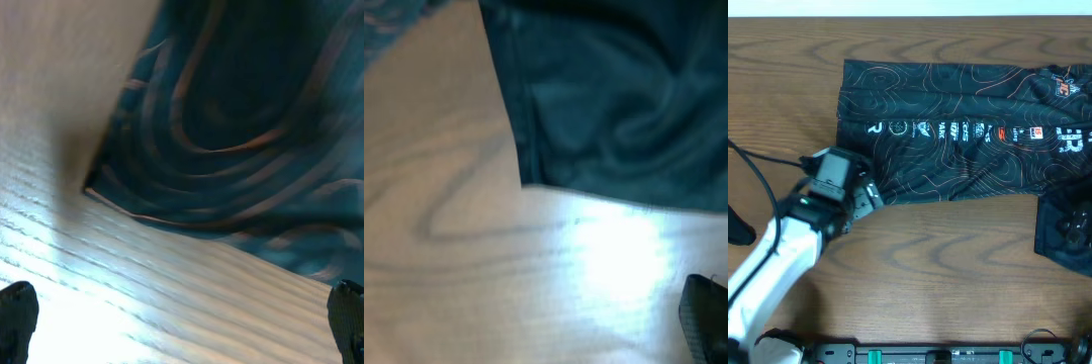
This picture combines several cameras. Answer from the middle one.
Specify the displacement of the fingertips to the sleeve at <670, 121>, resolved along the gripper's left-right, up-down and forward-back axes. I need it in mm. You'd move 86 mm to the right, 20 mm up and 107 mm forward.
